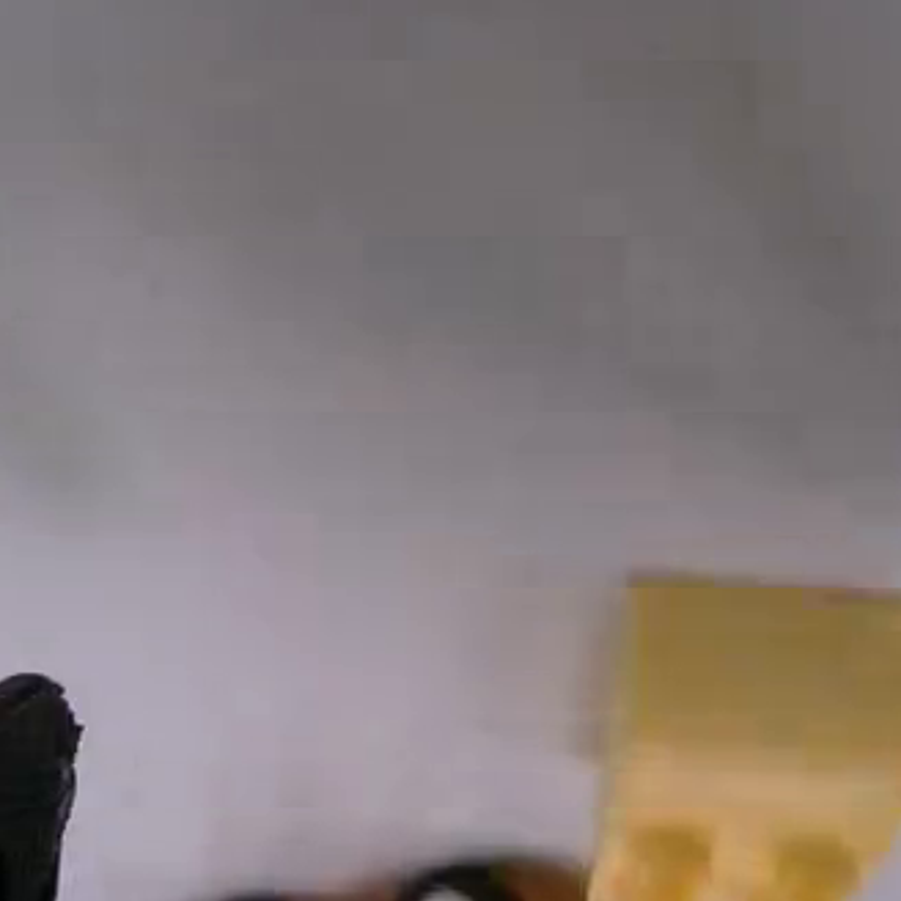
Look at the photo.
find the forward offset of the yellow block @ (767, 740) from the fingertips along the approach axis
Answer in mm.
Something like 13 mm.
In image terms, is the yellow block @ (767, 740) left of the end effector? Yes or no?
No.
